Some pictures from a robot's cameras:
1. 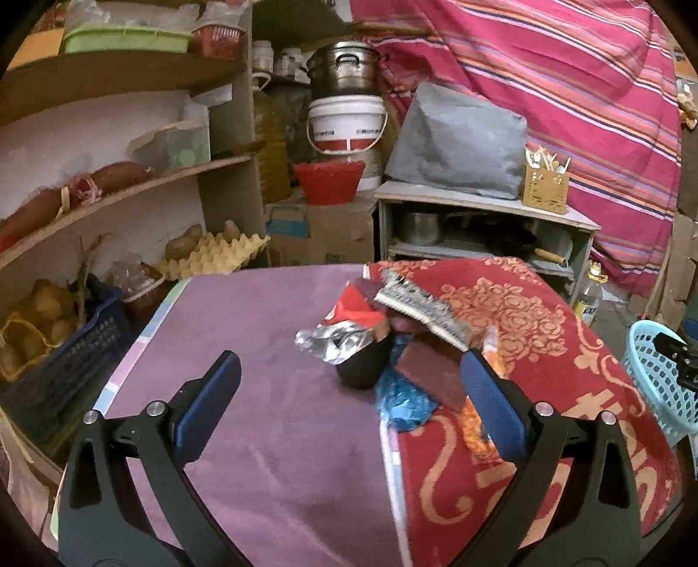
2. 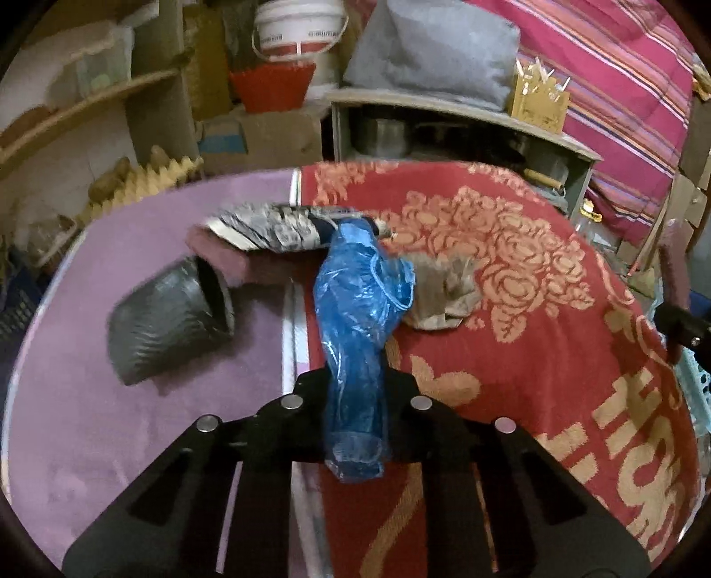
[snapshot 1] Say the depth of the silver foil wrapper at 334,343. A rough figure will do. 19 cm
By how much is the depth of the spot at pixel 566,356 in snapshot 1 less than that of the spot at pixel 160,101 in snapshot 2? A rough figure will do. 20 cm
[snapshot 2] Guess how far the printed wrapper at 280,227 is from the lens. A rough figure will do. 13 cm
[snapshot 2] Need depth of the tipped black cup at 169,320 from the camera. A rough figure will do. 12 cm
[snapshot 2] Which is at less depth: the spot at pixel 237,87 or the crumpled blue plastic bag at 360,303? the crumpled blue plastic bag at 360,303
